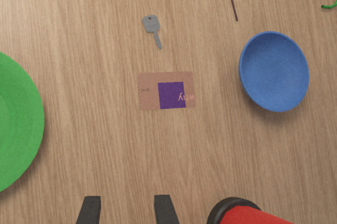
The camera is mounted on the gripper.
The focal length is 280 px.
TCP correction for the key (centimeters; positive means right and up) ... (3.9, 9.8)
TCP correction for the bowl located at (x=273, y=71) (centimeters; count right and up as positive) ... (23.9, 2.9)
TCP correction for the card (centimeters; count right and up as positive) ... (5.8, 1.2)
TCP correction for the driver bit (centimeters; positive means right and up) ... (17.2, 13.2)
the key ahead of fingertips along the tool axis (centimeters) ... 27.5
